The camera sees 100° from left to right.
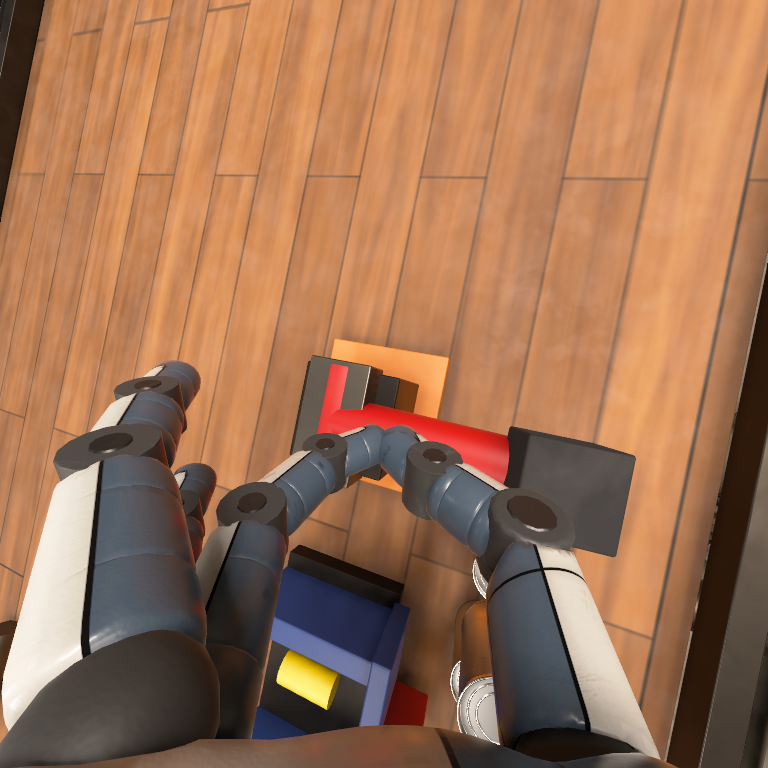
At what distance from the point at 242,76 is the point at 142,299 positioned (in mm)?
418

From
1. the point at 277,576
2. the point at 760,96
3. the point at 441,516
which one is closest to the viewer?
the point at 277,576

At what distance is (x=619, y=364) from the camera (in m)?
0.363

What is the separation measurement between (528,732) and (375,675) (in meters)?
0.334

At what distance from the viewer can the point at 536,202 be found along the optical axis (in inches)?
15.63

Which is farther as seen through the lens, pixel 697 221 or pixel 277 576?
pixel 697 221

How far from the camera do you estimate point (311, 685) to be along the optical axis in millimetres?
382

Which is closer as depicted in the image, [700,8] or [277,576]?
[277,576]

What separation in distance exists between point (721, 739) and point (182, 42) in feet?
3.935

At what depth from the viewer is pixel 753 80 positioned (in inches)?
13.51

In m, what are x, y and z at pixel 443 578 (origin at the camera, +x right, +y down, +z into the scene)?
(0.076, 0.247, 0.403)

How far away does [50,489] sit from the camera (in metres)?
0.609

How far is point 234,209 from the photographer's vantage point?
0.525 m

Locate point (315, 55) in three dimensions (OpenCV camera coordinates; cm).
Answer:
(-10.8, -51.6, 49.8)

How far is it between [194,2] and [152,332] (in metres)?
0.605

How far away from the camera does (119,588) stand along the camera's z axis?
0.128 feet

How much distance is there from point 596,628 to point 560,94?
0.558m

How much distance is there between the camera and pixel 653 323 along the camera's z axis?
1.169ft

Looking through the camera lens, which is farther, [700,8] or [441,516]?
[700,8]

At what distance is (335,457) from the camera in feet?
0.356

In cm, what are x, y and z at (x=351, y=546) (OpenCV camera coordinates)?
(-4.5, 22.5, 43.9)

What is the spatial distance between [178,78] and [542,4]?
0.605 meters

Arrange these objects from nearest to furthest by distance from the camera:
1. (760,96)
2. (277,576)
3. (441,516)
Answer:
(277,576)
(441,516)
(760,96)
